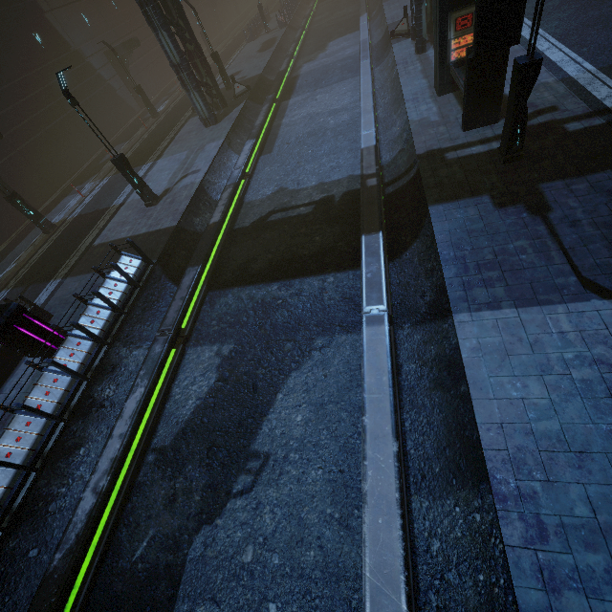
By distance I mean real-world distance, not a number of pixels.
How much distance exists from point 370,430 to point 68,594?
23.6 feet

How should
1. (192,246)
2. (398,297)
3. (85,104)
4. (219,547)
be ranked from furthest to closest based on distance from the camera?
(85,104) > (192,246) > (398,297) > (219,547)

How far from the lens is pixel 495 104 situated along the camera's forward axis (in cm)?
993

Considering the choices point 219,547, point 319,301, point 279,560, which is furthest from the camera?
point 319,301

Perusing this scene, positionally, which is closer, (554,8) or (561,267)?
(561,267)

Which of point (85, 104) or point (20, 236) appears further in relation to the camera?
point (85, 104)

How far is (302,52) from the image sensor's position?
96.1 ft

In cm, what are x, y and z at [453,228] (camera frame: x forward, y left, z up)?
(812, -392, 207)

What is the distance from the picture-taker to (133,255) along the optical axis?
38.3ft

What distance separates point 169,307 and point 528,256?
1043 cm

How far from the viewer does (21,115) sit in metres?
21.2

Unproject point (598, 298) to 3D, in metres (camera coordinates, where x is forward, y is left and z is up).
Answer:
(5.86, -5.59, 0.14)

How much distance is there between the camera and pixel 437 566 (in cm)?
501

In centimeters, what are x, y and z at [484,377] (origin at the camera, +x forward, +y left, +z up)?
(566, -330, -132)

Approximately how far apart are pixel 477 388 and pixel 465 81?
972 centimetres

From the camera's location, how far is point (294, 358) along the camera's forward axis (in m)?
8.55

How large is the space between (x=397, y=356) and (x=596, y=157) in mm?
7442

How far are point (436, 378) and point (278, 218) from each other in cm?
928

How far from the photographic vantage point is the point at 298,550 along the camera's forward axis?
5.87 meters

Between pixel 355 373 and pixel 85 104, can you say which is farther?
pixel 85 104

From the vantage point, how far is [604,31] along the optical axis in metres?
11.8

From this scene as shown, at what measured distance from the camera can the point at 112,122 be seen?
28391 millimetres

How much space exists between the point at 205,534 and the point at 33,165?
27.3m
